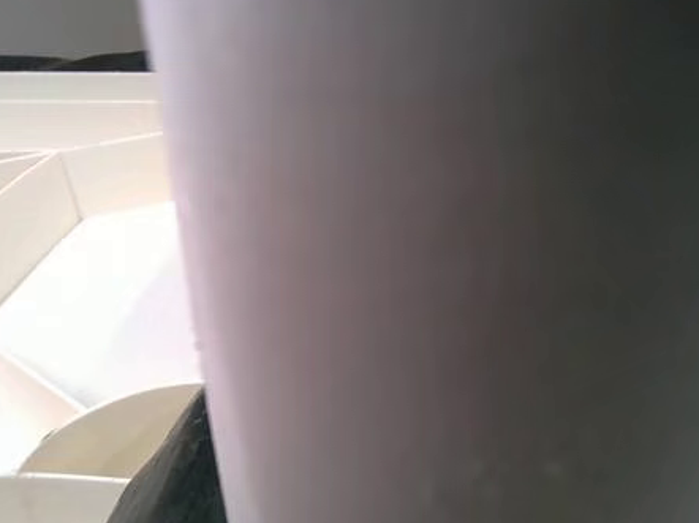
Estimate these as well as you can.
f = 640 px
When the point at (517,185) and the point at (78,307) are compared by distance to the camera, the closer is the point at (517,185).
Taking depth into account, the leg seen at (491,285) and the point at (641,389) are 1.6 cm apart.
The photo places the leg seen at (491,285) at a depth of 4.7 cm.
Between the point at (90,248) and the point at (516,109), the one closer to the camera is the point at (516,109).
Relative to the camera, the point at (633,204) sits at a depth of 4.4 cm.
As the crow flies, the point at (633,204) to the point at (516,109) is 1.1 cm.
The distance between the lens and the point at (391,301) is 5.0 cm.
